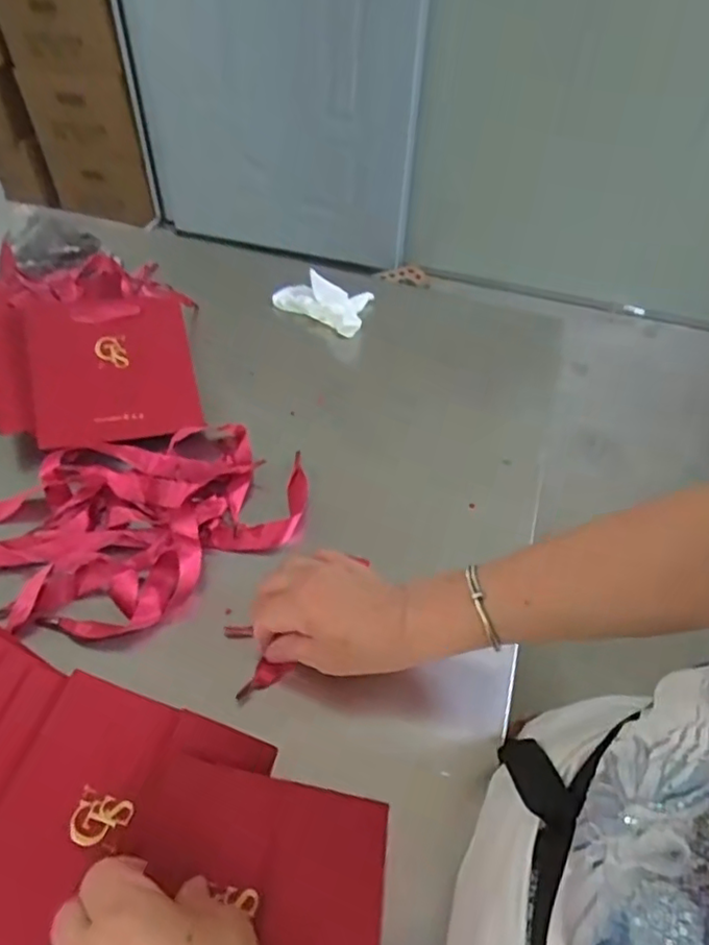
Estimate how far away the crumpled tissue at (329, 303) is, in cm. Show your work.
Endpoints: (277, 290), (361, 326)
True size: about 10.3 cm
Size in pixels = sqrt((361 - 277)^2 + (326 - 290)^2) = 91 px
Focal length: about 640 px
Depth = focal length * true size / size in pixels = 640 * 10.3 / 91 = 72.4 cm
